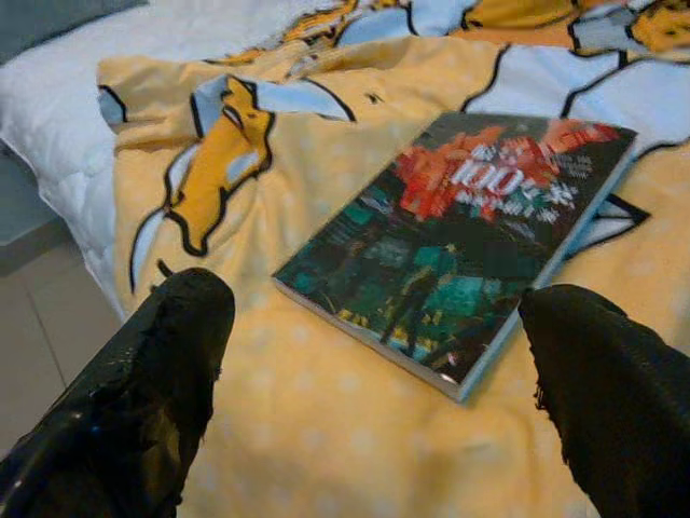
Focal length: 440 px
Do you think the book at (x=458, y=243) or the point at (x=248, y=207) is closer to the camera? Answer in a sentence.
The book at (x=458, y=243) is in front.
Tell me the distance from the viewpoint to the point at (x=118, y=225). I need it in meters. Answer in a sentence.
It's 0.360 m away.
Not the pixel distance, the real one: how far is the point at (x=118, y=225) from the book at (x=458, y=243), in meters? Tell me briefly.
Just about 0.278 m.
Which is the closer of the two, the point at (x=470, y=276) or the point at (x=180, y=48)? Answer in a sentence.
The point at (x=470, y=276) is closest.
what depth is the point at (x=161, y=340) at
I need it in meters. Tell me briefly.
About 0.070 m.
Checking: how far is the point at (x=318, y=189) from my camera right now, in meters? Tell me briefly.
Depth: 0.305 m.
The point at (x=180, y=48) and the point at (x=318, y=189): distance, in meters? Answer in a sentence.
The distance is about 0.614 m.
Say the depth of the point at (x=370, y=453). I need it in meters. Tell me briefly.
0.186 m or so.
